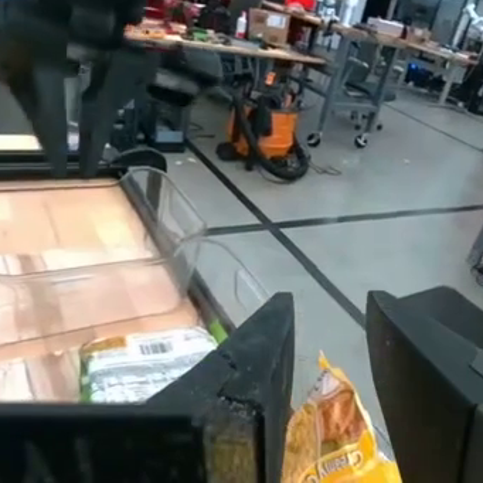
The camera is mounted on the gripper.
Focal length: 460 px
The arm's lateral step to align the jaws with the yellow packet @ 330,441 is 20mm to the right.
The camera is separated from the yellow packet @ 330,441 by 292mm.
In the gripper's frame, the yellow packet @ 330,441 sits relative to its pointing line, up or down, at 173mm down.
